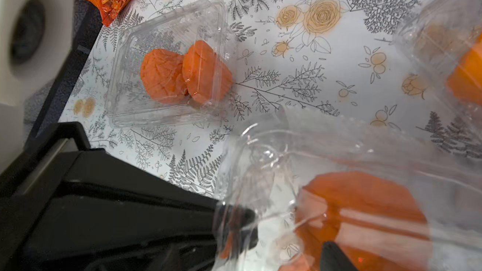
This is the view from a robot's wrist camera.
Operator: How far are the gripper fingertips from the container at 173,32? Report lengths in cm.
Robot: 35.1 cm
